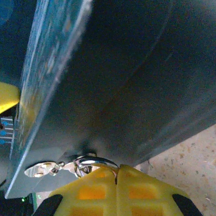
Straight-line distance, point (15, 198) to the padlock at (82, 164): 0.433 metres.
The distance between the lens and the padlock at (82, 164) is 0.084 metres.
From the viewpoint of this photo, point (200, 98) is 0.062 metres away.
